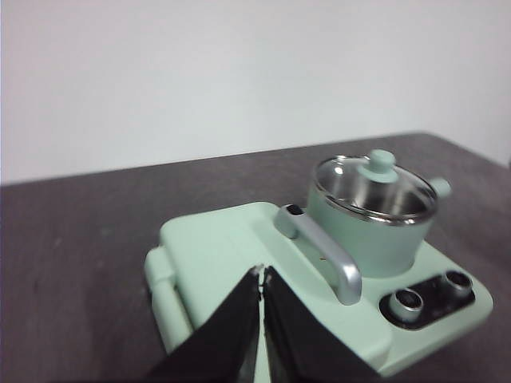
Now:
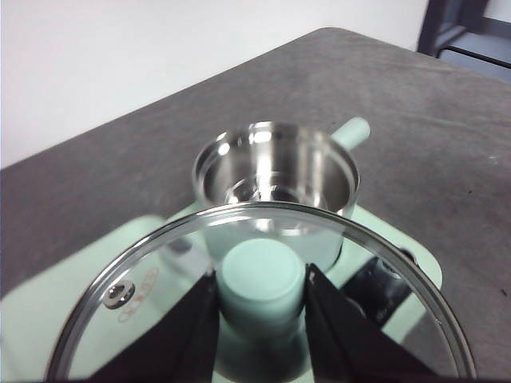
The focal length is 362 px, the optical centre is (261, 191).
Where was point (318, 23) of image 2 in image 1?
[417, 125]
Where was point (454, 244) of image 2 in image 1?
[510, 304]
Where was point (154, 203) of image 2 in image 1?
hidden
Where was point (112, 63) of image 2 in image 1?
[254, 113]
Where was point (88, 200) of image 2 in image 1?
[214, 196]
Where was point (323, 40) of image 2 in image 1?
[418, 139]
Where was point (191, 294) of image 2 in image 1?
on the gripper
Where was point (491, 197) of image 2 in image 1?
out of view
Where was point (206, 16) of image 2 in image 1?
[328, 98]
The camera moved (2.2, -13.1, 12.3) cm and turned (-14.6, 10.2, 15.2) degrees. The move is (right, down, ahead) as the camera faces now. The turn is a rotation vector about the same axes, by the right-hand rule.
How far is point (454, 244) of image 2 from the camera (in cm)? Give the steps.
Same point in image 1: (510, 304)
Lens distortion: small
Without the rotation = (510, 304) rotated by (14.6, -10.2, -15.2) degrees = (427, 151)
Shift in y = 151 - 244 = -93 px
Pixels from centre = 151 - 191 = -40 px
Depth = (focal length * move down - pixels from centre * move ahead) / shift = (362 * (-13.1) - (-40) * 12.3) / (-93) = (-4742.2 - (-492)) / (-93) = -4250.2 / (-93) = 45.7 cm
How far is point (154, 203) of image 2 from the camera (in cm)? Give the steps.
Same point in image 1: hidden, so can't triangulate
Depth ~ 50.7 cm
